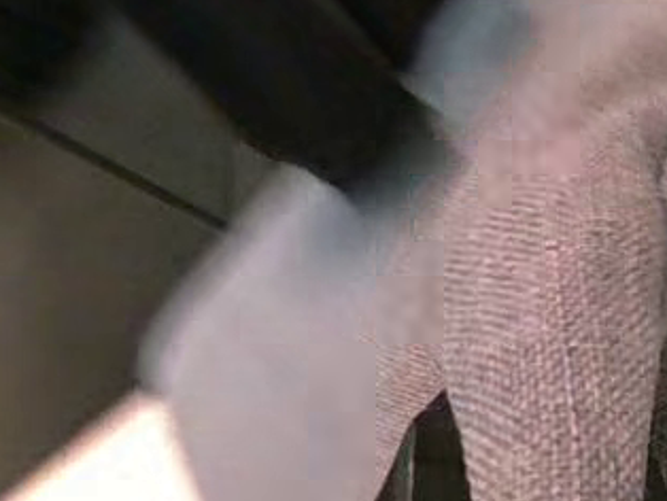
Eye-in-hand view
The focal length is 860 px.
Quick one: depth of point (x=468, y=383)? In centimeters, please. The camera is 7.9 cm from point (x=468, y=383).
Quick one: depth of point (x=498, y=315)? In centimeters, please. The camera is 8.1 cm from point (x=498, y=315).
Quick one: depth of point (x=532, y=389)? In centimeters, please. The camera is 7.5 cm from point (x=532, y=389).
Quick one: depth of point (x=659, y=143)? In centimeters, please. The camera is 9.8 cm from point (x=659, y=143).
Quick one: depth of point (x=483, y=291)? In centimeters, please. The camera is 8.3 cm from point (x=483, y=291).
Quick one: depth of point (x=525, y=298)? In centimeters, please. The camera is 8.0 cm from point (x=525, y=298).
